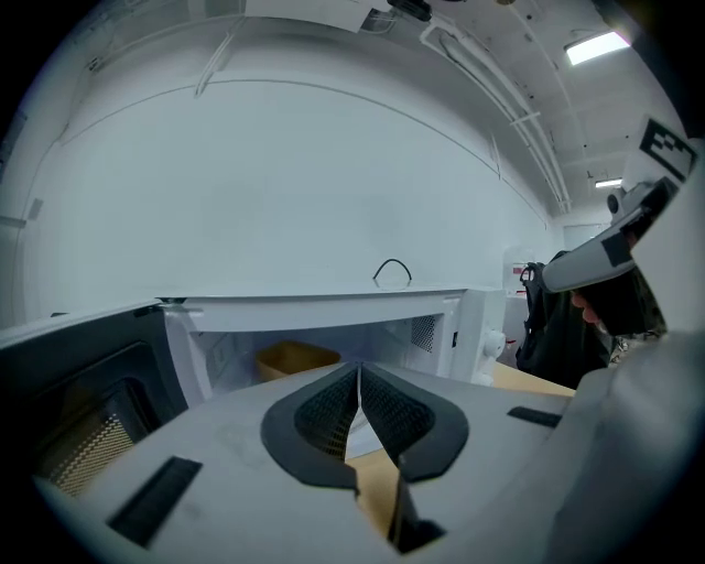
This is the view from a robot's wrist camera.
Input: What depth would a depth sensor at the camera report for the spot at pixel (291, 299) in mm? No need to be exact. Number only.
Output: 135
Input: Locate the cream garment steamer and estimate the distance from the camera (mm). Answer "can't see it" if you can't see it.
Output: can't see it
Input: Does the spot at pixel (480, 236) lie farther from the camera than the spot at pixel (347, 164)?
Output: yes
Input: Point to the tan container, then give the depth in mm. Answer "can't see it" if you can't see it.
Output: (292, 358), 334mm
